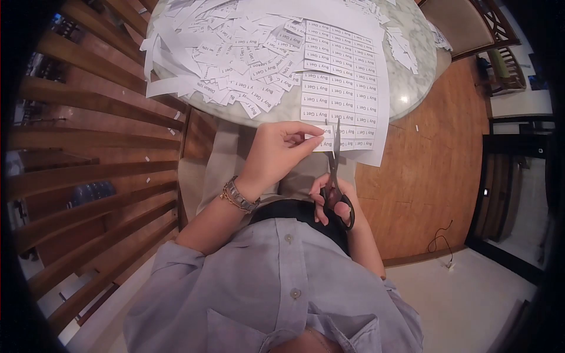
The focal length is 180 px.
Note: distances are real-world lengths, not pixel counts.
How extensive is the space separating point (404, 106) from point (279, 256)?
30.8cm

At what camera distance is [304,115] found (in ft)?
0.78

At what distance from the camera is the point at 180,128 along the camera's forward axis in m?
0.86

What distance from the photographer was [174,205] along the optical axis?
0.88 meters

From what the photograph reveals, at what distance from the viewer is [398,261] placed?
3.621ft

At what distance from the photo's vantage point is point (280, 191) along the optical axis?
1.361ft

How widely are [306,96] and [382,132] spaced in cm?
13.0

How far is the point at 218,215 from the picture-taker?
218 mm

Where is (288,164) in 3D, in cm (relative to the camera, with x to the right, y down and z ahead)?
(0.5, -1.1, 20.3)

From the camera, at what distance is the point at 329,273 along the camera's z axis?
19.6 cm

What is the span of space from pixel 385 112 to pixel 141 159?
1.41m

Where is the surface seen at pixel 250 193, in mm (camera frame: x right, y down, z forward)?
(-37, 21, 201)

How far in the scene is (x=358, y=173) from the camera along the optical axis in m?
0.96

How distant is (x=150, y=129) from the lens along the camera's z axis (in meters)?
1.02

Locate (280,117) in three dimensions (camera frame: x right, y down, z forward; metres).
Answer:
(-0.004, -0.078, 0.238)
